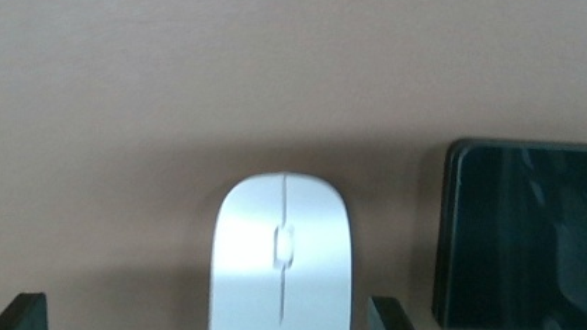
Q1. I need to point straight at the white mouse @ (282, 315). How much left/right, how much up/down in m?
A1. 0.027 meters to the right, 0.029 meters down.

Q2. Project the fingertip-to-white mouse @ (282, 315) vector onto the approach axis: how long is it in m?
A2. Around 0.055 meters.

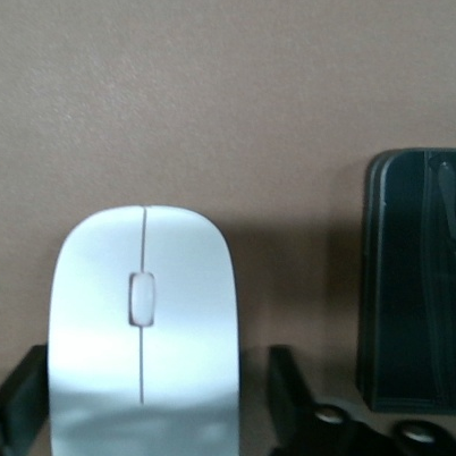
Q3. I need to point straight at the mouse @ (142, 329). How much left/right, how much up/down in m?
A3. 0.004 meters to the left, 0.025 meters up.

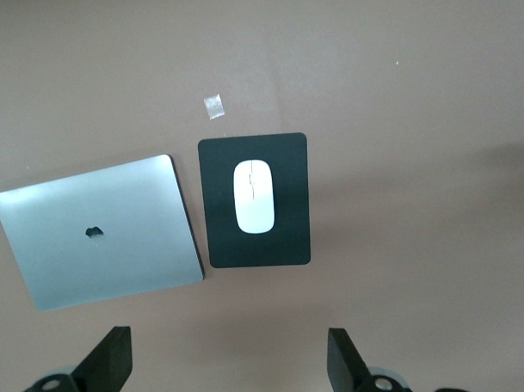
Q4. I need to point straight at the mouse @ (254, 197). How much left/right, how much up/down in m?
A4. 0.014 meters to the right, 0.051 meters up.

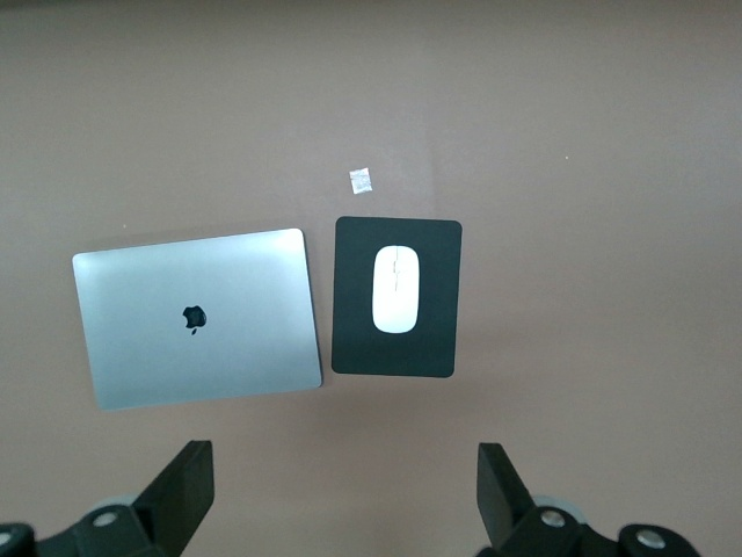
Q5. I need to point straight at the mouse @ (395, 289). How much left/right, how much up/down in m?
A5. 0.037 meters to the right, 0.017 meters up.

